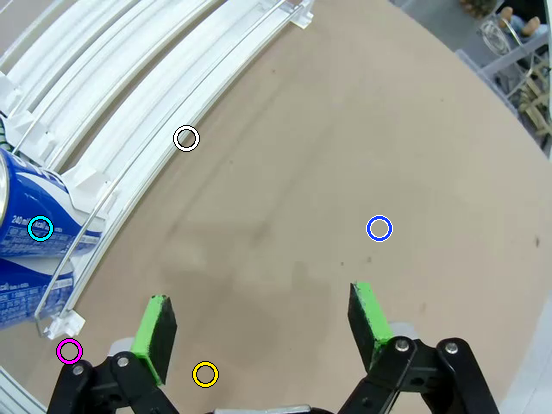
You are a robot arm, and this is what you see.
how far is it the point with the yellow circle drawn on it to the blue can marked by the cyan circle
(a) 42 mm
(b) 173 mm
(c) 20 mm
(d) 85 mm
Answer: (b) 173 mm
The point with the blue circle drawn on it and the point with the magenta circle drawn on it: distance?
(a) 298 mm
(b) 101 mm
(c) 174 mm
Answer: (a) 298 mm
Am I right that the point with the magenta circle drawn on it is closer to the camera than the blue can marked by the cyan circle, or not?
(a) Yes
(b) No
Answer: (b) No
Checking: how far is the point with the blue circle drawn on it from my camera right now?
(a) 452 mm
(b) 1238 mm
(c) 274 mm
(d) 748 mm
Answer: (c) 274 mm
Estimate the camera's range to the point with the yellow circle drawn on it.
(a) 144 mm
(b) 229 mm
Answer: (b) 229 mm
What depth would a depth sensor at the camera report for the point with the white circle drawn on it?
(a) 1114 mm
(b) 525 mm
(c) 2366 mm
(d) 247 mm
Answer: (d) 247 mm
